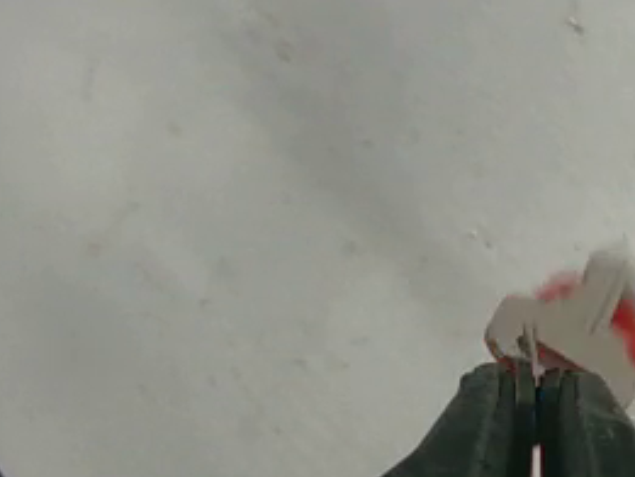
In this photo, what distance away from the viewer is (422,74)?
223 mm

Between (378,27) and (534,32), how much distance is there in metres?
0.037

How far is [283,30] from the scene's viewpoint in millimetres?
244

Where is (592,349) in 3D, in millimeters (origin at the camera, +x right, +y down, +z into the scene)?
(51, 21, 190)

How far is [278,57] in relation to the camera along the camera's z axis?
0.803 ft

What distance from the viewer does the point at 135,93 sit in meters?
0.268

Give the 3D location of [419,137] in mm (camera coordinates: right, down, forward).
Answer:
(22, -21, 222)

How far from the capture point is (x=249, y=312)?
243 mm

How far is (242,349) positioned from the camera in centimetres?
24.3

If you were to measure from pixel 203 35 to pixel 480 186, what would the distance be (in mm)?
82

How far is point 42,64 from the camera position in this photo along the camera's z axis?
11.25 inches

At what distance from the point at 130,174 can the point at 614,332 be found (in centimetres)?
12.7

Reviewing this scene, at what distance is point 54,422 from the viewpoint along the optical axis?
0.273 meters

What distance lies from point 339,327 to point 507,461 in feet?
0.375

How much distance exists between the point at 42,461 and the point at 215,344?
0.058m

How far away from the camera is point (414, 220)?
0.221 m

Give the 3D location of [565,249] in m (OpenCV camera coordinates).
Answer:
(0.048, 0.002, 0.201)
